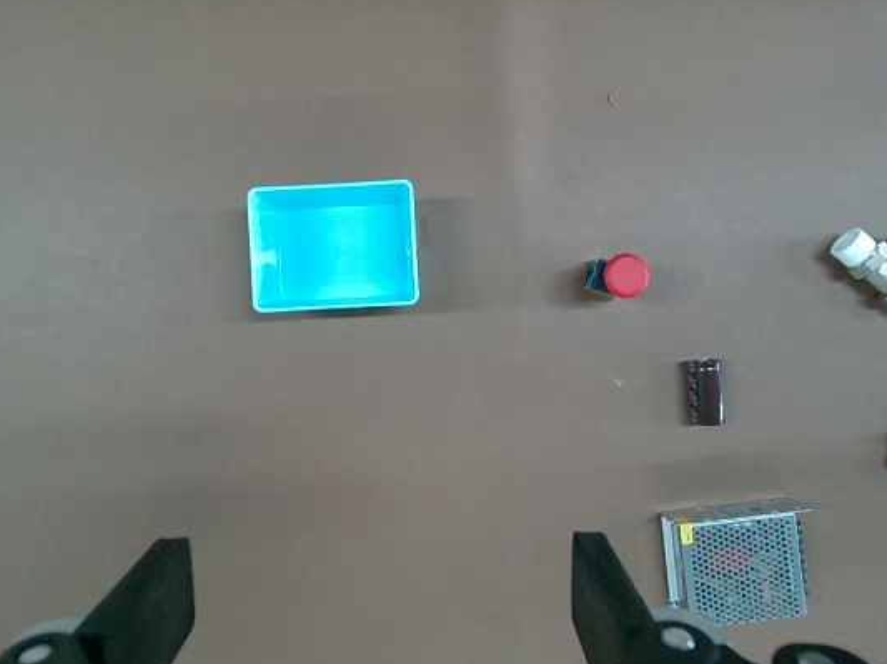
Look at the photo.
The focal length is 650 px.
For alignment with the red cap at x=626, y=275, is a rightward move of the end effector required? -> yes
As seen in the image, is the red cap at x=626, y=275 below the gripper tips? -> no
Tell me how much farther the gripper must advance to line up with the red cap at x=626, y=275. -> 394 mm
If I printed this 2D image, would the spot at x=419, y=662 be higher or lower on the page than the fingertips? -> lower
